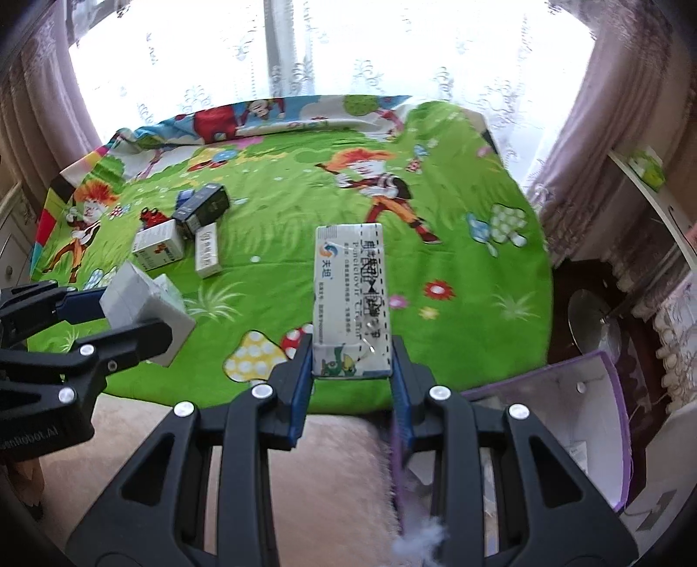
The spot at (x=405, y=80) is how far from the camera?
0.549m.
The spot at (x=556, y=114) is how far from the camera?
0.569m.
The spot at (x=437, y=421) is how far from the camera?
0.069m.
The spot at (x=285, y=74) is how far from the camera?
0.516m.
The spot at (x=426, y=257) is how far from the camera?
0.312m.
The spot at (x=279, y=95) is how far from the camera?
0.563m.
